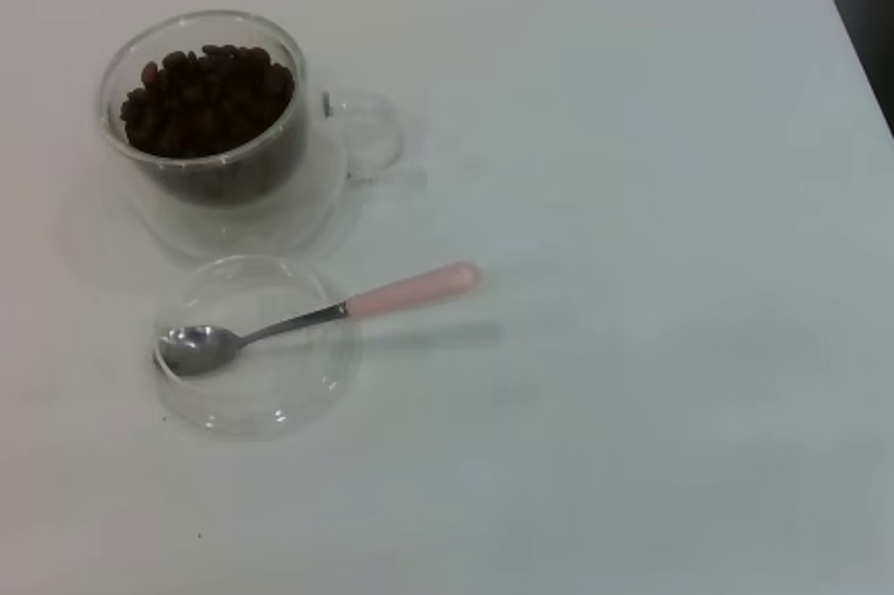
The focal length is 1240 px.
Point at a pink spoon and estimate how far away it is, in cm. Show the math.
Position in the image: (203, 348)
Edge pixels: (160, 358), (473, 285)
Span in pixels = √((473 - 160)² + (358 - 285)²) = 321 px
Physical span ≈ 14.2 cm
Depth = focal length × physical span / span in pixels = 1240 × 14.2 / 321 = 54.9 cm
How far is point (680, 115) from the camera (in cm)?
61.9
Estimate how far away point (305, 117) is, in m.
0.551
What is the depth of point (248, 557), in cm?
50.7
